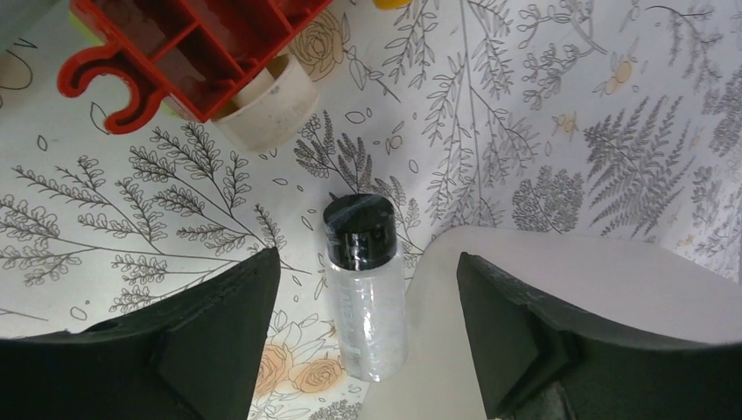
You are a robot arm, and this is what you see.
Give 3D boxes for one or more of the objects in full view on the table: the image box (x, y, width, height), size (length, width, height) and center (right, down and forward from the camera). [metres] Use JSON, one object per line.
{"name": "clear bottle with black cap", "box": [324, 194, 84, 188], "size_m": [0.090, 0.031, 0.034], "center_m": [-0.005, 0.036, 0.175]}

